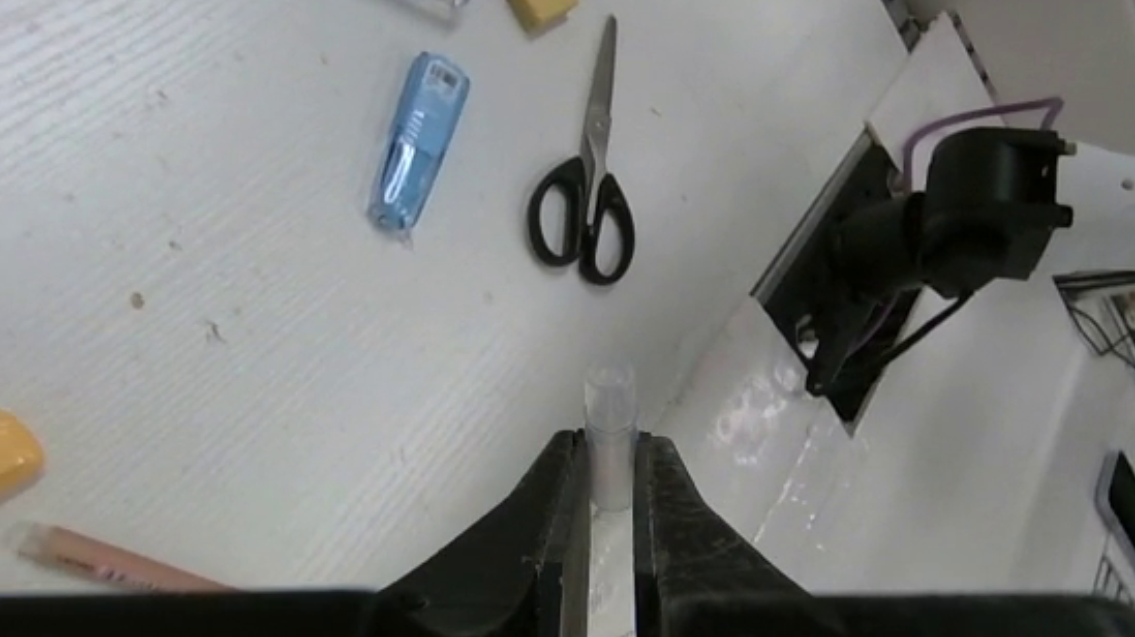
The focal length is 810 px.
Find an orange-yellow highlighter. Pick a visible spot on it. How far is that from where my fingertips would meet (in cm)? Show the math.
Where the fingertips would meet: at (619, 449), depth ≈ 14.9 cm
Orange-yellow highlighter: at (13, 453), depth ≈ 25.0 cm
Ahead = object depth - fingertip depth = 25.0 - 14.9 = 10.1 cm
Right of the fingertips ≈ -19.3 cm
Down from the fingertips ≈ 1.3 cm
Straight-line distance = √(ahead² + right² + down²) = √(10.1² + (-19.3)² + 1.3²) = 21.8 cm
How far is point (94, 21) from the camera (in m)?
0.290
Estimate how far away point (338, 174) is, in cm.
34.2
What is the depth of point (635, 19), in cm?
46.7
